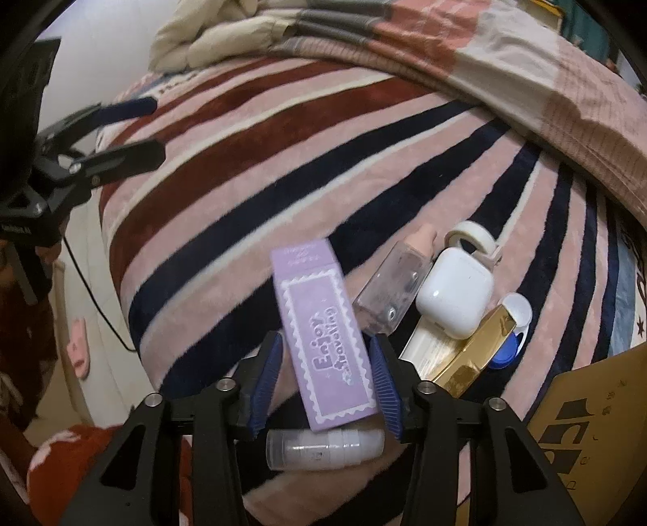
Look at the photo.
What's the distance to the surface at 459,299 from the camera position?
=> 0.123 metres.
Determine the distance from the surface at 351,124 to the surface at 175,328.
=> 0.262 metres.
Need depth of the surface at 351,124 from the camera.
=> 0.240 metres.
Determine the additional camera distance of the surface at 327,89 over the surface at 175,328.
=> 0.135 metres.
How far does the surface at 263,139 lie from the point of view of this shot?
=> 0.229 metres.
How far is the surface at 459,299 to the surface at 362,454?
=> 0.099 metres.
Does the surface at 362,454 lie farther from the camera than the surface at 528,350?
=> No.
Can you estimate how far the surface at 528,350 is from the surface at 263,139?
=> 0.310 metres.
